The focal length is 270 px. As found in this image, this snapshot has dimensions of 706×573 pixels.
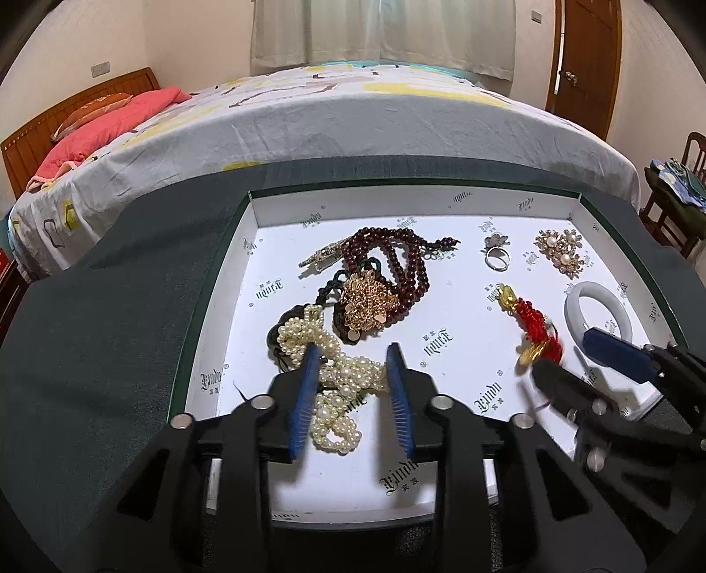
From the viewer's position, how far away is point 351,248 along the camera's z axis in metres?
0.18

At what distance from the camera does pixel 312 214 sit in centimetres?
21.4

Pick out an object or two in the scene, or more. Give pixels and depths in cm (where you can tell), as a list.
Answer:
- bed [353,110]: 32.9 cm
- silver ring [496,258]
- dark red bead strand [397,264]
- charm [535,331]: 13.3 cm
- white-lined green tray [441,201]: 21.1 cm
- gold brooch [368,303]: 14.2 cm

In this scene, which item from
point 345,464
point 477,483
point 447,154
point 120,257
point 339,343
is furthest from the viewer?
point 447,154

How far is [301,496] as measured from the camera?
0.09m

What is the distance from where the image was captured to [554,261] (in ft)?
0.59

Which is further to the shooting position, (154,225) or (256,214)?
(154,225)

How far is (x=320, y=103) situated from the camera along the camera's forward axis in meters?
0.33

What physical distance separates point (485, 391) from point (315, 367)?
8.7 centimetres

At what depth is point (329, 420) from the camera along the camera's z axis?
11.2 cm

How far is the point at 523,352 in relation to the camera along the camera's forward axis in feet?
0.43

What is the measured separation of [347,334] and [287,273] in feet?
0.21

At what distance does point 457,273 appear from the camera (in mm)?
175

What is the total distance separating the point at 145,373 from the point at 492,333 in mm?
217

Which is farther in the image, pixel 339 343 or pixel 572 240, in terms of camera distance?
pixel 572 240

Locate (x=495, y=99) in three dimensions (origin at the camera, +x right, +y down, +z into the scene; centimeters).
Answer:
(28.5, -37.1, 39.5)

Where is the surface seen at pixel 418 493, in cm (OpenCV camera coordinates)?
(2.8, 9.0, 8.9)

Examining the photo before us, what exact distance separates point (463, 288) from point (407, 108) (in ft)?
0.97
